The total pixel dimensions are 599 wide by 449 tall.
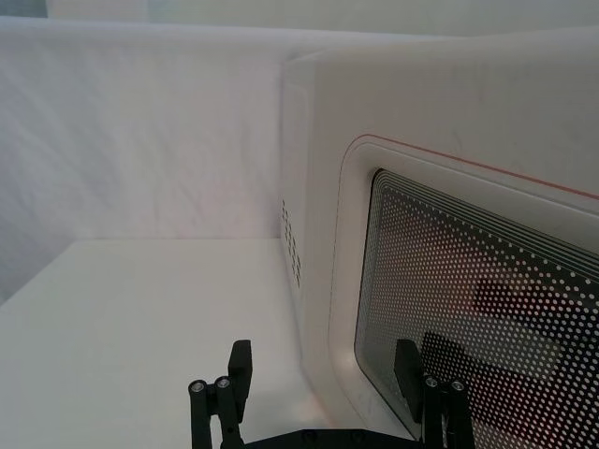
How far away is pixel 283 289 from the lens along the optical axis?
457mm

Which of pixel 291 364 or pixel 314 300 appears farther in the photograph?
pixel 291 364

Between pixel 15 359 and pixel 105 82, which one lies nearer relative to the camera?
pixel 15 359

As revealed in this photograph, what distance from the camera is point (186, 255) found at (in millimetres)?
519

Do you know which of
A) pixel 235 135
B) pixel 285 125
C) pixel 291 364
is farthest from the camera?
pixel 235 135

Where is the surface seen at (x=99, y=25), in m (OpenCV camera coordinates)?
(-0.247, -0.242, 0.446)

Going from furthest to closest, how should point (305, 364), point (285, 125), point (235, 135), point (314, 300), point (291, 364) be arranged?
point (235, 135)
point (285, 125)
point (291, 364)
point (305, 364)
point (314, 300)

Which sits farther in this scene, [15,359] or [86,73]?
[86,73]

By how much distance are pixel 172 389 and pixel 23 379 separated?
126 mm

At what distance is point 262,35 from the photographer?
470 mm

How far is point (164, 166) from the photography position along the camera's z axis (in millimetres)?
524

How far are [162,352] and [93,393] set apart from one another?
6.4cm

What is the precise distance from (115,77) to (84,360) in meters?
0.343

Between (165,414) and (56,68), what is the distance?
1.418ft

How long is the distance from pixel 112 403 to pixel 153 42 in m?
0.406

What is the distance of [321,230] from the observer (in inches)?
9.51

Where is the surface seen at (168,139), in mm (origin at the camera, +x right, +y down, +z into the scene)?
(-185, -117, 510)

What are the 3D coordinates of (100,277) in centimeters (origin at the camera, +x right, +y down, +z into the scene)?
(-25.1, 6.6, 45.9)

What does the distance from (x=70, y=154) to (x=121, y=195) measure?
0.083 meters

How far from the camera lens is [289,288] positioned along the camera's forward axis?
43.4cm

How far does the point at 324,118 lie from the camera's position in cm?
21.9

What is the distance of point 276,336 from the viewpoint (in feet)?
1.248

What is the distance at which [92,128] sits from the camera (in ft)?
1.615
